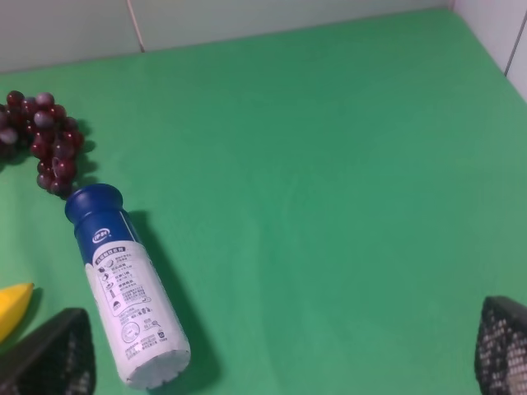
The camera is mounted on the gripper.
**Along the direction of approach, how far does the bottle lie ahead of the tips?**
8.0 inches

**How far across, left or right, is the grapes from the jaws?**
left by 8.4 inches

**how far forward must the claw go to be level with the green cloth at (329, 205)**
12.2 inches

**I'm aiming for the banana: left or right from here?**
left

